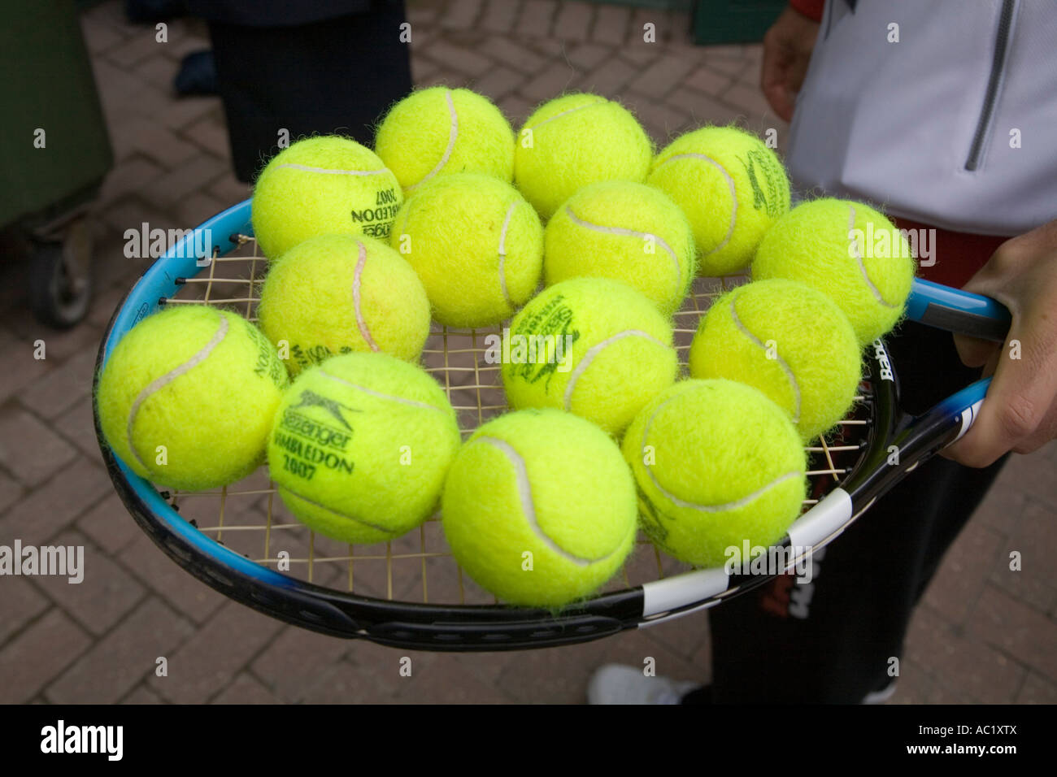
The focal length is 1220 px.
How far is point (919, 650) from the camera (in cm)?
128.8
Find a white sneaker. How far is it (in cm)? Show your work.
Location: (634, 688)
Endpoints: (588, 684), (700, 686)
Apparent span = sqrt((700 - 588)**2 + (686 - 684)**2) = 112 px
Physical span ~ 11.4 cm
Depth = focal length * physical span / apparent span = 1220 * 11.4 / 112 = 124.2 cm
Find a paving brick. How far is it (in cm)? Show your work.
Location: (122, 657)
Endpoints: (53, 703), (178, 615)
Apparent span = sqrt((178 - 53)**2 + (703 - 615)**2) = 153 px
Physical span ~ 15.4 cm
Depth = focal length * physical span / apparent span = 1220 * 15.4 / 153 = 122.8 cm
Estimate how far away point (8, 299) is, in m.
1.59
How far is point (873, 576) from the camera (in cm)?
102.9
